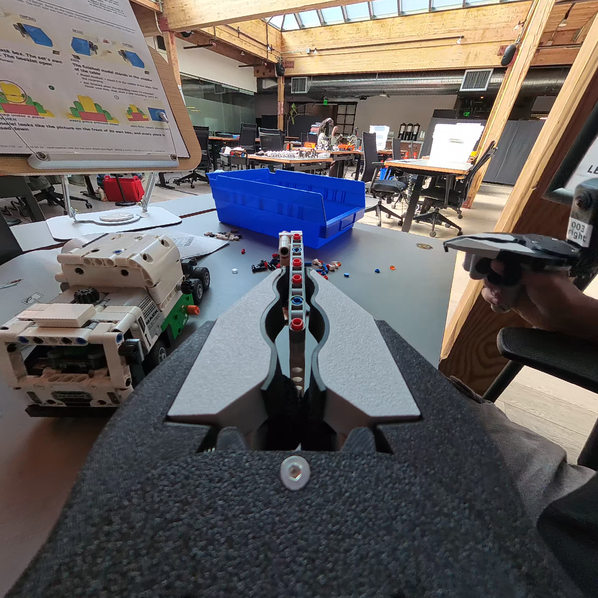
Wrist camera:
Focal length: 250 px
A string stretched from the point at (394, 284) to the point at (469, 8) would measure 807.5 centimeters.
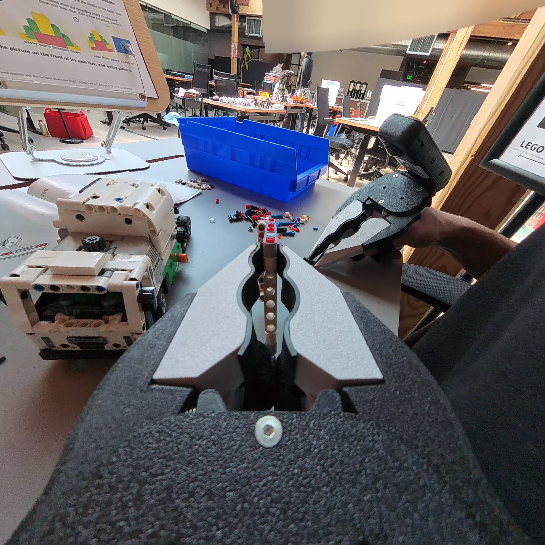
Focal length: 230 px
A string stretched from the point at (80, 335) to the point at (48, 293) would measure 4.1 centimeters.
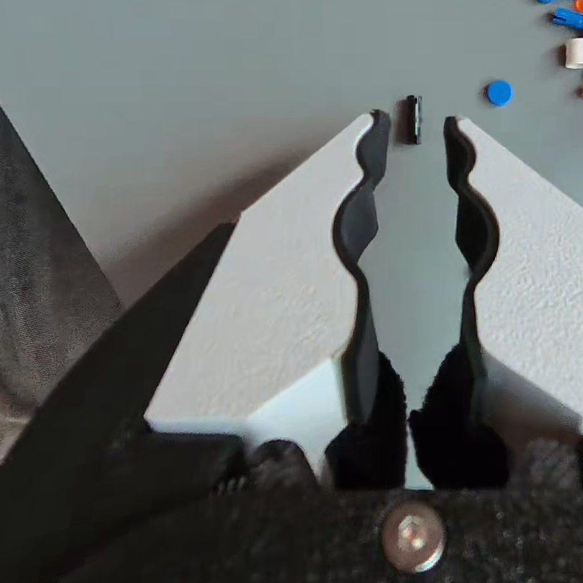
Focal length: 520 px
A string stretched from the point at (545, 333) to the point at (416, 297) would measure 10.2 centimeters.
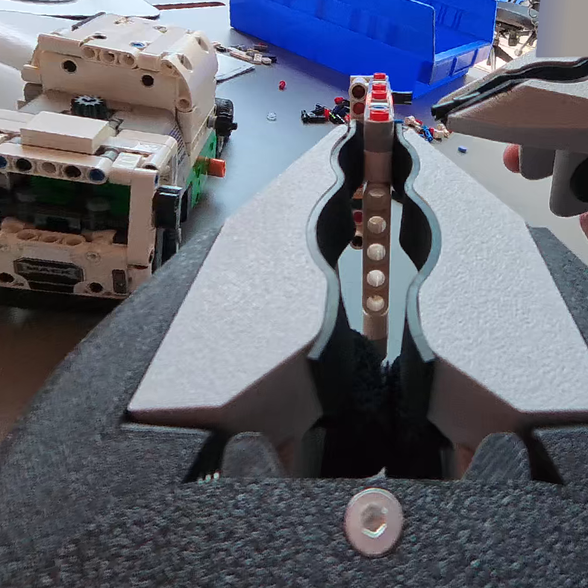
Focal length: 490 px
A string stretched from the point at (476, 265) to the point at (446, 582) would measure 4.9 centimeters.
